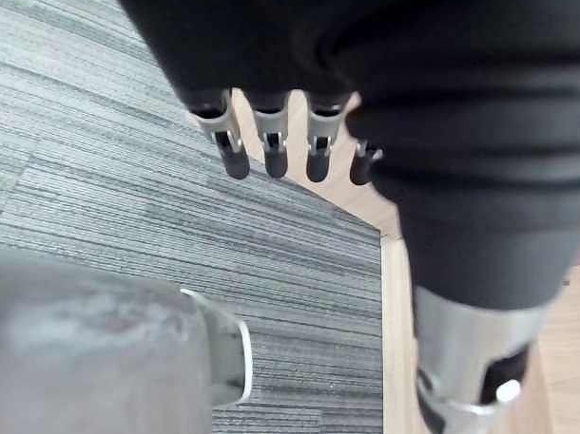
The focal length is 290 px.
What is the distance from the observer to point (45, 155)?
1.319 feet

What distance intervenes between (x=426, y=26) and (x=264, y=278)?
448 millimetres

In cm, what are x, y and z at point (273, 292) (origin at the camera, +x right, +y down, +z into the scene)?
(-2.7, 12.4, 46.2)

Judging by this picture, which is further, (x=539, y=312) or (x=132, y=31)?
(x=132, y=31)

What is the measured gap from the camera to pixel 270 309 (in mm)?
451

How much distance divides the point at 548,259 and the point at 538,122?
0.019 metres

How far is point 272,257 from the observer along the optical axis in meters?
0.482

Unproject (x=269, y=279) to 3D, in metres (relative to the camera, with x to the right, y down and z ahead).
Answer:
(-0.033, 0.103, 0.467)

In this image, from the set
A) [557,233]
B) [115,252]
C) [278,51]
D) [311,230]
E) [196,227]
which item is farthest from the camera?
[311,230]

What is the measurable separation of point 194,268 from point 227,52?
1.301 ft

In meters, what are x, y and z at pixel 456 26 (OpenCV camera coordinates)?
(0.020, -0.023, 0.034)

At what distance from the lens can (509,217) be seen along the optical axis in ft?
0.136

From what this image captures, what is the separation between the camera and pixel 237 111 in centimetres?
39.0

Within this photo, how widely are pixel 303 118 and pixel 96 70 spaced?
364 mm

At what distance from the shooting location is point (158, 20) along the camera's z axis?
63mm

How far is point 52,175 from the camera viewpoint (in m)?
0.397

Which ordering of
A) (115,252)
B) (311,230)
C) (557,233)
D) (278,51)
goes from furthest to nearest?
(311,230) → (115,252) → (278,51) → (557,233)

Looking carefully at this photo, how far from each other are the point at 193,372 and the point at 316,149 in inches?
4.01

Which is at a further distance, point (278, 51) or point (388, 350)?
point (388, 350)

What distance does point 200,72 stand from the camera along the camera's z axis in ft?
0.262

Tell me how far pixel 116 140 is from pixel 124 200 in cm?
10.1

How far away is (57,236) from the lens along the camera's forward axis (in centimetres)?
37.5

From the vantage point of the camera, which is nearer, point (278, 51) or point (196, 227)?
point (278, 51)
